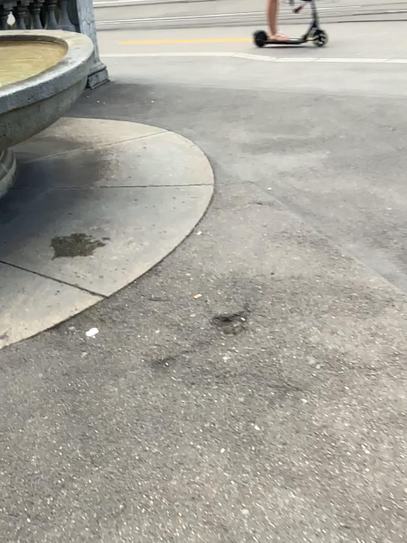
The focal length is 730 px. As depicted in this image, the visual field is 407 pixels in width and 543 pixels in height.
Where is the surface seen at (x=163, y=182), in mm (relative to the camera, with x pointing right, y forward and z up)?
(-252, 4541, 554)

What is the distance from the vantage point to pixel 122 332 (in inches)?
117

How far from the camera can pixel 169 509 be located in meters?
2.06

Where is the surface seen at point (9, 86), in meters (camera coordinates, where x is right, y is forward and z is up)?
(-0.97, 3.66, 0.93)

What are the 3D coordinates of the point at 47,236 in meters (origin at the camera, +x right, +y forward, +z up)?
(-0.83, 3.85, 0.18)

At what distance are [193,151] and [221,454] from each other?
306 centimetres

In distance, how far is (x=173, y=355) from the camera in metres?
2.79

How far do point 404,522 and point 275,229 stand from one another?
2.08 meters

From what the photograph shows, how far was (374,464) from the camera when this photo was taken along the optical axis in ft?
7.17

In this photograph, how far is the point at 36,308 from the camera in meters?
3.16

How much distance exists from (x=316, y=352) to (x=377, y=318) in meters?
0.36

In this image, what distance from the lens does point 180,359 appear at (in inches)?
109

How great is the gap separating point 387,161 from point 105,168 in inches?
71.1

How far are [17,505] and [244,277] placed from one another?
63.8 inches

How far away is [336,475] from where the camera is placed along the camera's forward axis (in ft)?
7.05

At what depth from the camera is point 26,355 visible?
2.82 metres

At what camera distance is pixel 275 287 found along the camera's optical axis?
3.26 meters
